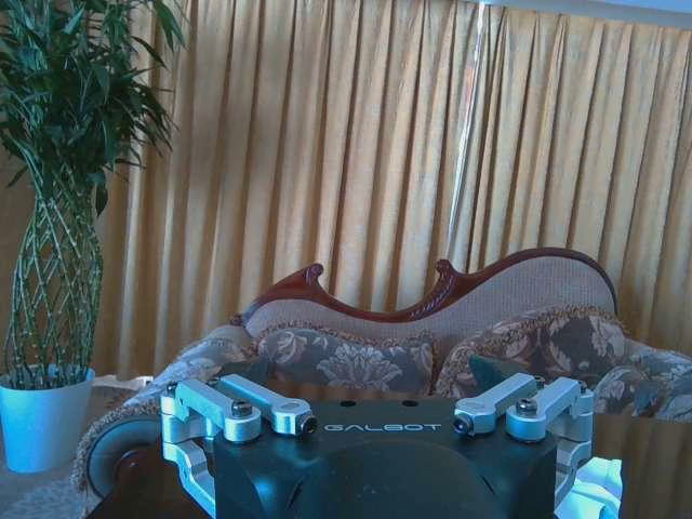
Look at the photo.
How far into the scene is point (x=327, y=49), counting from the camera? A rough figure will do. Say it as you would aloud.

Eight feet

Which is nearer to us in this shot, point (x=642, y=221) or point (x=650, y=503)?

Point (x=650, y=503)

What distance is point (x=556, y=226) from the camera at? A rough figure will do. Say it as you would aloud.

Eight feet

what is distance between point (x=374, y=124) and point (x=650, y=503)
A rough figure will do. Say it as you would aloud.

Seven feet

